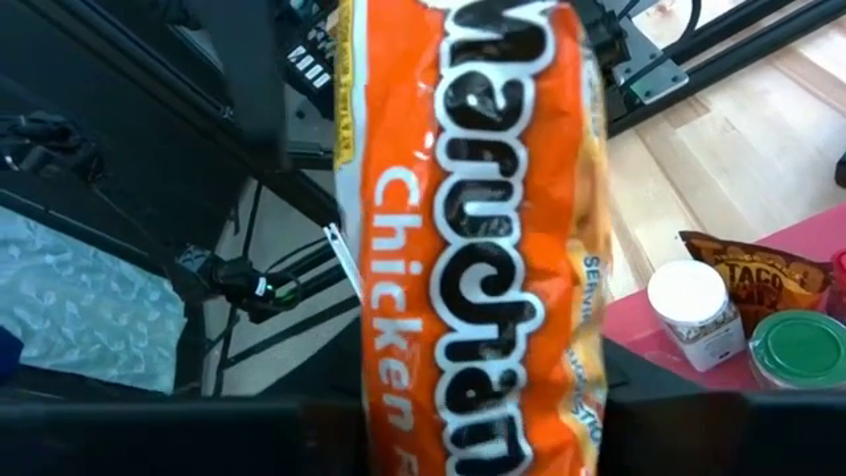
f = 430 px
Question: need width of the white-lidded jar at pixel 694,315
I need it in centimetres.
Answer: Approximately 4.5cm.

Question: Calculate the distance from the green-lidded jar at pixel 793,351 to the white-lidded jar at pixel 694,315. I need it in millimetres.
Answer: Approximately 51mm.

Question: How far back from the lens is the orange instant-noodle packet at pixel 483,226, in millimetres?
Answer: Approximately 55mm.

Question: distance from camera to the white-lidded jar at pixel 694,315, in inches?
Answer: Approximately 10.7in.

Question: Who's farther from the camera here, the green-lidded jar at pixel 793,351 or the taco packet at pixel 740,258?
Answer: The taco packet.

